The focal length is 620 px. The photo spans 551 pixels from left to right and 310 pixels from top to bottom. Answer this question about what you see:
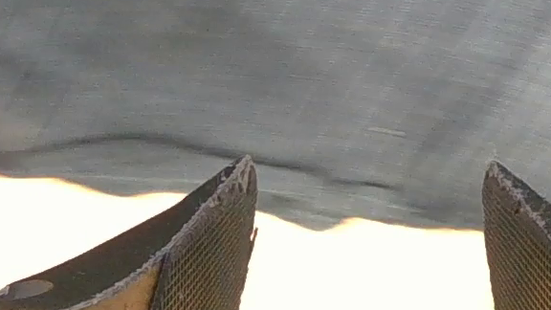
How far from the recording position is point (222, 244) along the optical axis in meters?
0.118

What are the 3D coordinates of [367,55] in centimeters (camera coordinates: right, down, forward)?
(3.3, -3.5, 21.5)

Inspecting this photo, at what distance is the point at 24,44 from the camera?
20.7cm

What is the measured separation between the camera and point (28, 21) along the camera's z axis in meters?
0.203

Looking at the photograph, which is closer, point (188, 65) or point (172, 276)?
point (172, 276)

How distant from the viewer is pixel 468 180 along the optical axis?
0.249 metres

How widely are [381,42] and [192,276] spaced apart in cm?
13.5

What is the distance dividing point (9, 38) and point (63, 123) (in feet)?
0.110

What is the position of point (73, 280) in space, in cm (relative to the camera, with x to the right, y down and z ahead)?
(-2.5, 1.6, 8.5)

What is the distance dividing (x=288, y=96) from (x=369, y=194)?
5.7 cm

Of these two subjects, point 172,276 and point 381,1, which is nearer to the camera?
point 172,276

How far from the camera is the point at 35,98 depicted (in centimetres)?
21.8

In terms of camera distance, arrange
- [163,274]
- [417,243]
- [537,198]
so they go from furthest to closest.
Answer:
[417,243] → [537,198] → [163,274]

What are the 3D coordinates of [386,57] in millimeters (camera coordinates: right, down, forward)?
(40, -34, 216)

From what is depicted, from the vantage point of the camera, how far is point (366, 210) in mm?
254

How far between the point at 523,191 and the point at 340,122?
11.7cm

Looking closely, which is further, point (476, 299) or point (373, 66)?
point (476, 299)

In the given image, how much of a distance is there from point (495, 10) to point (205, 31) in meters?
0.100

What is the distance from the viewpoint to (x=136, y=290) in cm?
8.0

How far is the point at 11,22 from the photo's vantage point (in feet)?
0.664

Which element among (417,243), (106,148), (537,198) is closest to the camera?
(537,198)

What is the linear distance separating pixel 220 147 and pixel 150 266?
0.475 feet

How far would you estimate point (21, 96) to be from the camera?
0.711ft
